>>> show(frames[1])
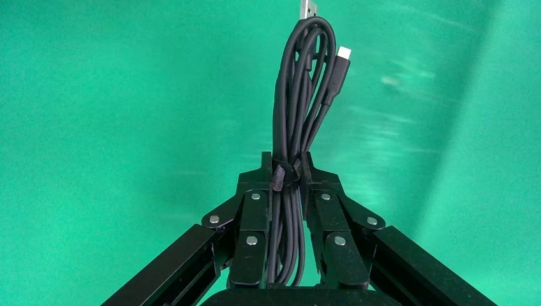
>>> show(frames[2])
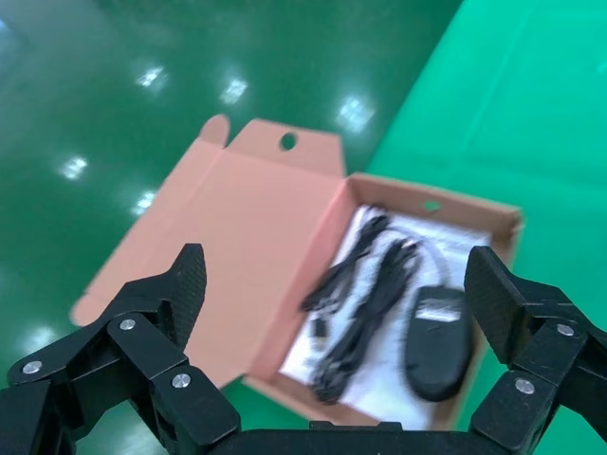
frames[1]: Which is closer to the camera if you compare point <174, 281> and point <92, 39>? point <174, 281>
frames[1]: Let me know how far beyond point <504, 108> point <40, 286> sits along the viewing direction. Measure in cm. 10.1
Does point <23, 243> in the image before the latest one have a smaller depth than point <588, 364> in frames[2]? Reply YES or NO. NO
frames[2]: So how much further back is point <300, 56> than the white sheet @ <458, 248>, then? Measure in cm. 23.2
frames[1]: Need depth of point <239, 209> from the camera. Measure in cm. 11.7
